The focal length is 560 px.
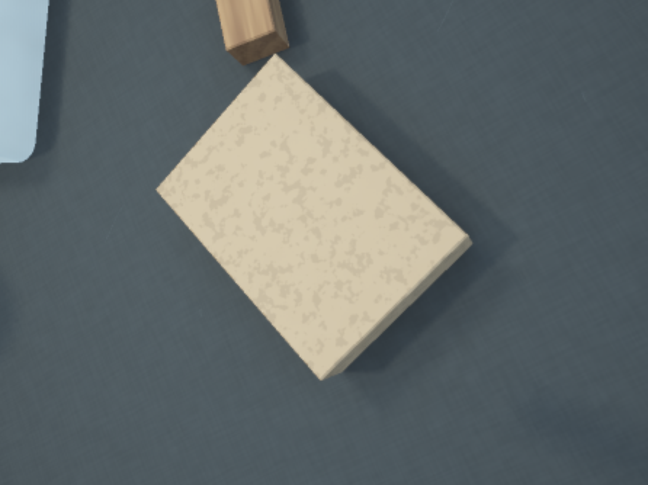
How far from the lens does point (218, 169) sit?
0.724ft

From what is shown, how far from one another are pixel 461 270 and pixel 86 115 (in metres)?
0.197

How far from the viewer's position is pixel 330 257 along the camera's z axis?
202 millimetres

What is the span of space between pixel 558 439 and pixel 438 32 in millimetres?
163

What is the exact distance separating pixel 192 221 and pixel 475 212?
4.37 inches

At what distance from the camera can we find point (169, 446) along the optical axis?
24.6 centimetres

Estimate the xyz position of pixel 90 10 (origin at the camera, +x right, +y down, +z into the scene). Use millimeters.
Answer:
(-118, -117, 286)

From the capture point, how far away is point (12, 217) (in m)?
0.288

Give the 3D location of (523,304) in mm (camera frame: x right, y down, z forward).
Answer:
(74, 23, 207)

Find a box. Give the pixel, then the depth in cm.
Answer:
(310,219), 20.6 cm

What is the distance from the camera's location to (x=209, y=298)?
0.812ft

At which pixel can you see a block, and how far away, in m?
[250, 16], 0.236 m

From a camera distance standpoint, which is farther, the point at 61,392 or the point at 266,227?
the point at 61,392

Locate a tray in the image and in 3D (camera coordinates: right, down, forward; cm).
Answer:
(0, 66), at (-15.4, -8.4, 26.8)

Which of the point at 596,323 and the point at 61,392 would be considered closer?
the point at 596,323

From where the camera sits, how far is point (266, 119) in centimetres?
21.6

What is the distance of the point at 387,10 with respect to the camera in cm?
23.6

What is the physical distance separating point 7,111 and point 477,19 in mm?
221

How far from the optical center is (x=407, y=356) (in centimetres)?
21.8
